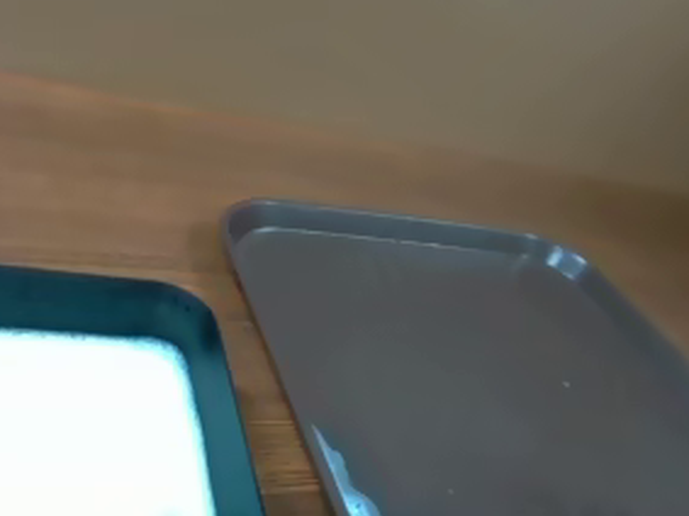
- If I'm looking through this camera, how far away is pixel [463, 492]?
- 14.5in.
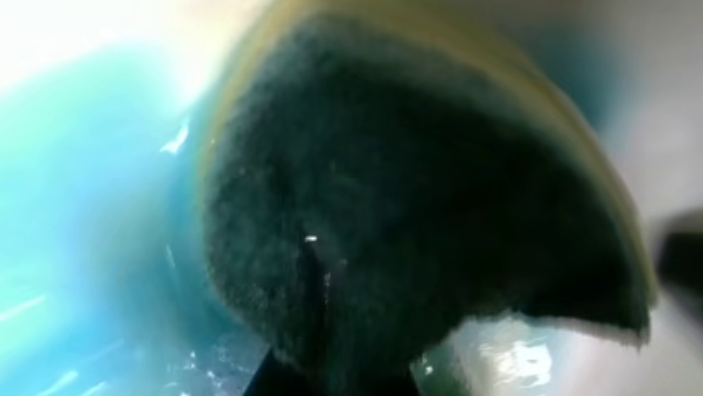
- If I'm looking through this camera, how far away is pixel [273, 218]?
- 3.4in.
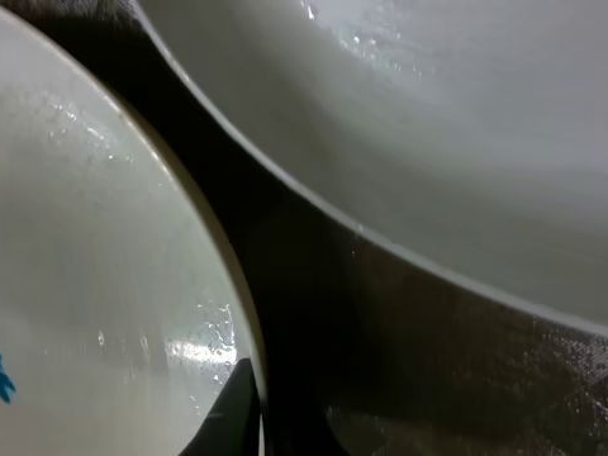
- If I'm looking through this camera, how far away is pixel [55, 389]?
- 4.9in.
